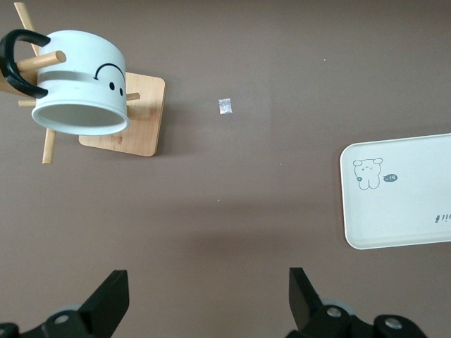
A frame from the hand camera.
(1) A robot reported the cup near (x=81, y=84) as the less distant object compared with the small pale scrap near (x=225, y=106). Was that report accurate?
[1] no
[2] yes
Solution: [2]
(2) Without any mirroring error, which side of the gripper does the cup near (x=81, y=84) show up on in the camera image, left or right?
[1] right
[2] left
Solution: [2]
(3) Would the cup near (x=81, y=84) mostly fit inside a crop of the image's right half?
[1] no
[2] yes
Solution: [1]
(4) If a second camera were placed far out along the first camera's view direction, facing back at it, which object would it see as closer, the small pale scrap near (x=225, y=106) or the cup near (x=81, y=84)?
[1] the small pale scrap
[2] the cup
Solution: [1]
